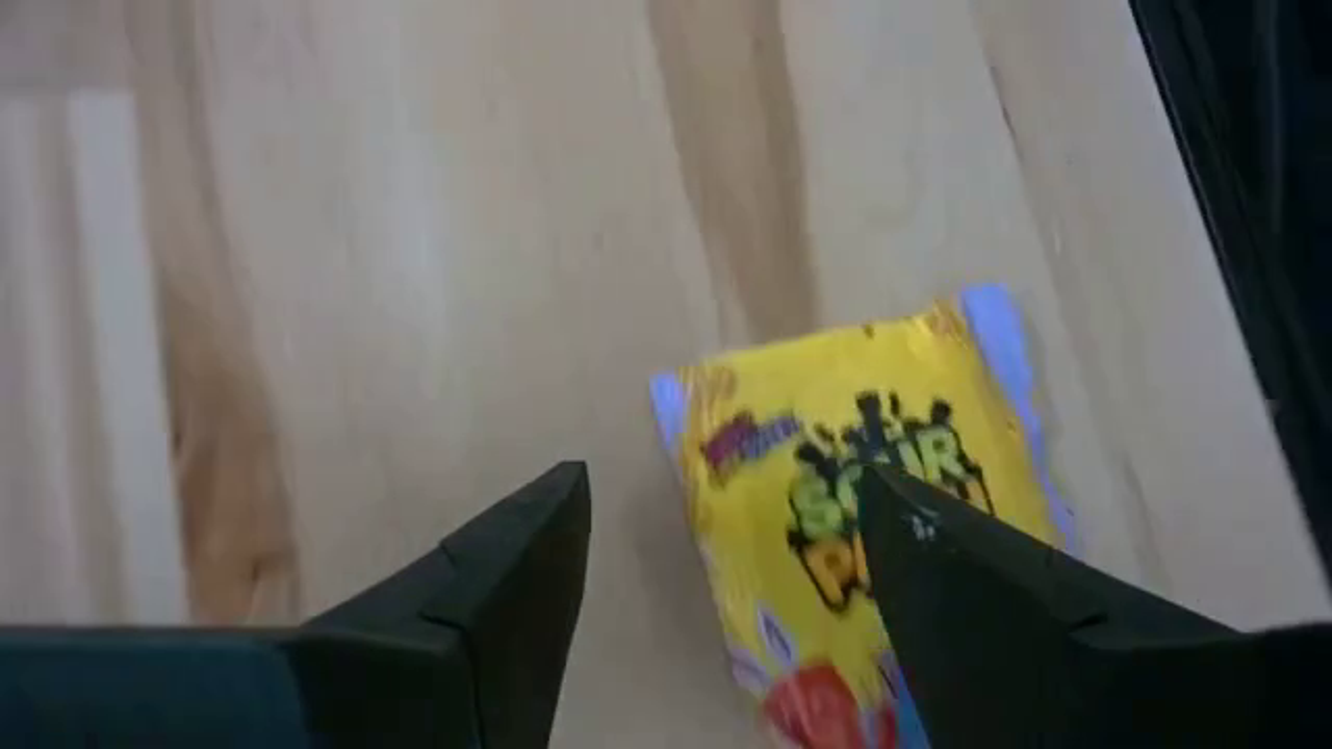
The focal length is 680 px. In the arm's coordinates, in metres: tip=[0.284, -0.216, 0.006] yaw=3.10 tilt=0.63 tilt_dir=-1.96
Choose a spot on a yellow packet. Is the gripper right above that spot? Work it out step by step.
Yellow packet: at (816, 442)
Where the gripper would land: (710, 502)
Error right in the picture ≈ 0.021 m
Error up in the picture ≈ 0.012 m
Picture right, in the arm's axes = (cos(yaw), sin(yaw)) = (cos(3.10), sin(3.10)) = (-0.999, 0.042)
Picture up, in the arm's axes = (-sin(yaw), cos(yaw)) = (-0.042, -0.999)
Move = error right · picture right + error up · picture up = 0.021 · (-0.999, 0.042) + 0.012 · (-0.042, -0.999) = (-0.021, -0.011) m
Target = tip + move = (0.284, -0.216) + (-0.021, -0.011) = (0.263, -0.227) m
Length of the move = √((-0.021)² + (-0.011)²) = 0.024 m
Lined up (within 0.02 m)? 0.024 ≥ 0.02, so no
